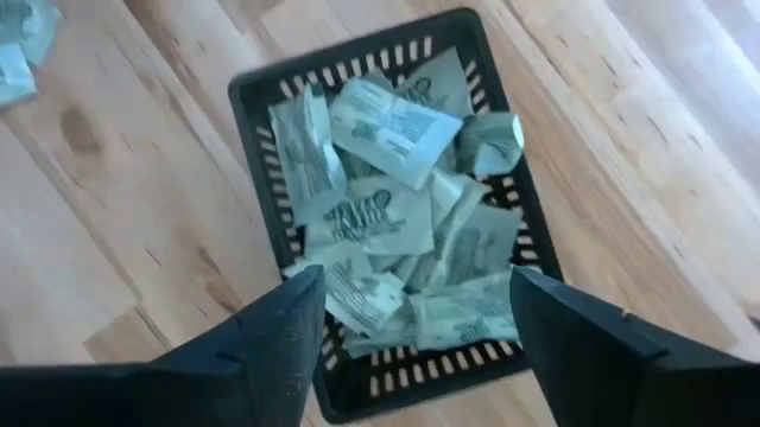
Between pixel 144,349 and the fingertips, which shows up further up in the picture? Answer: The fingertips.
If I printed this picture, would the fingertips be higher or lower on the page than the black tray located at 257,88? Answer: Lower.
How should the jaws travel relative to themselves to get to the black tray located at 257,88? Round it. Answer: 7 cm left, 5 cm up, 8 cm forward.
